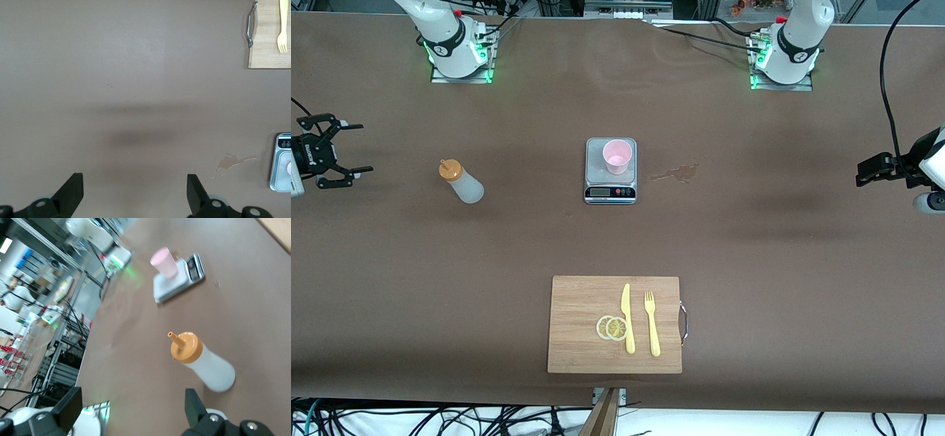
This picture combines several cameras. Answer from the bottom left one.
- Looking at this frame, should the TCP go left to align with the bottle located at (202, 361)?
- No.
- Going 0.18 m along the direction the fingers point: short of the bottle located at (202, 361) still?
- No.
